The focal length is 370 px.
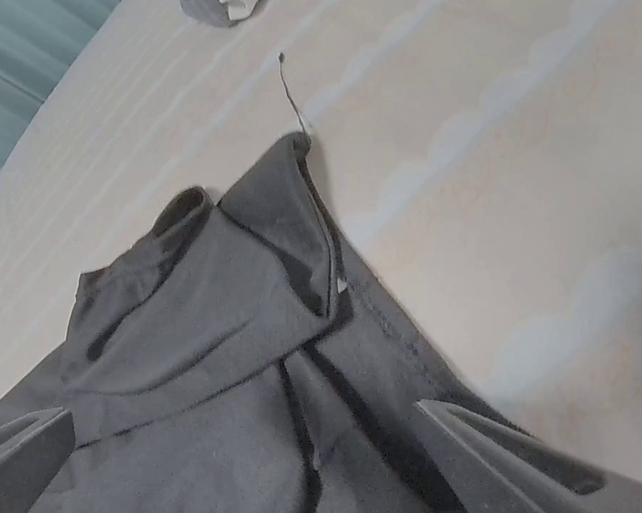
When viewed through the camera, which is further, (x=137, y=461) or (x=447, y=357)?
(x=137, y=461)

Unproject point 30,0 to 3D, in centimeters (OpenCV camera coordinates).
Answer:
(-109.3, -101.9, 96.4)

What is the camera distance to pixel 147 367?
6.62 inches

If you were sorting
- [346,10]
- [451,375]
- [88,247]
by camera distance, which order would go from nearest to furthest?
[451,375] → [346,10] → [88,247]

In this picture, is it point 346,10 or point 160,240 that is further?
point 346,10

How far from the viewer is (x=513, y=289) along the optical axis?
11.3 cm

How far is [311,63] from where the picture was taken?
0.209 m

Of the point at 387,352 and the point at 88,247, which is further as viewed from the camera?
the point at 88,247

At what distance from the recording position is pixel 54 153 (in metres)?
0.538

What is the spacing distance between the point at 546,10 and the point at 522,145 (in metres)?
0.072

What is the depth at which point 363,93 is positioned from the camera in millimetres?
178

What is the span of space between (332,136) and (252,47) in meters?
0.142

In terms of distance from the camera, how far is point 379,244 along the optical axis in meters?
0.145

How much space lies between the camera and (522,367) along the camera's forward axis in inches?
4.09

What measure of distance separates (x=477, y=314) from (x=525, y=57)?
0.105 meters

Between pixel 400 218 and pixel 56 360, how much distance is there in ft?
0.834

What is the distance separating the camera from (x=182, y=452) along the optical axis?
0.464 feet

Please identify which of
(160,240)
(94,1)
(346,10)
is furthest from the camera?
(94,1)

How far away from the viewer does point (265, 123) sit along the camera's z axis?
0.692 feet

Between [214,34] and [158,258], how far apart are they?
0.247 m

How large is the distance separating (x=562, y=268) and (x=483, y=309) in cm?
2.7

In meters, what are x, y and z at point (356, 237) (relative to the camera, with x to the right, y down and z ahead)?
(0.015, -0.007, 0.151)

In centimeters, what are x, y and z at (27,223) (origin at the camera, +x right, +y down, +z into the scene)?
(-45.3, -4.7, 46.3)
